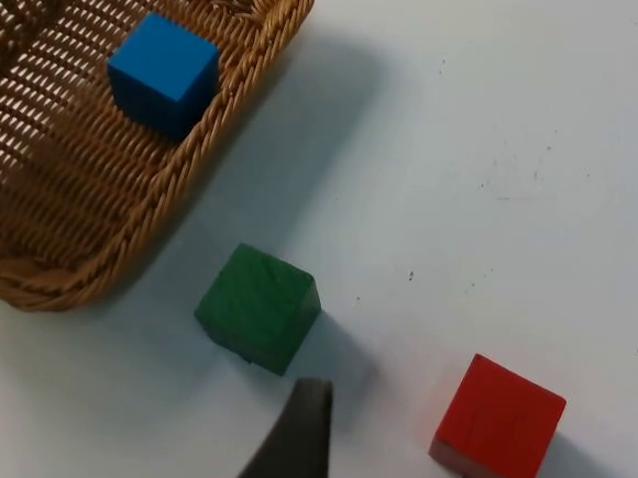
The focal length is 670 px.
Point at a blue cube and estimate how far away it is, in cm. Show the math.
Location: (164, 71)
Opposite edges: (138, 121), (187, 31)
Span in pixels = sqrt((187 - 138)^2 + (121 - 31)^2) = 102 px
Actual span: about 6.9 cm
Depth = focal length * actual span / span in pixels = 670 * 6.9 / 102 = 45.3 cm
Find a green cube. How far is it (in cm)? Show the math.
Location: (260, 310)
Opposite edges: (234, 351), (286, 263)
Span in pixels = sqrt((286 - 234)^2 + (351 - 263)^2) = 102 px
Actual span: about 5.9 cm
Depth = focal length * actual span / span in pixels = 670 * 5.9 / 102 = 38.8 cm
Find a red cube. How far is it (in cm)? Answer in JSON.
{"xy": [494, 434], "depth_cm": 32.4}
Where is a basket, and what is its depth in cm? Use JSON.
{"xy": [81, 184], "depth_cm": 45.1}
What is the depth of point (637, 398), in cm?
37.9
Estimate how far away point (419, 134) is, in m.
0.467
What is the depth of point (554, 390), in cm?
38.3
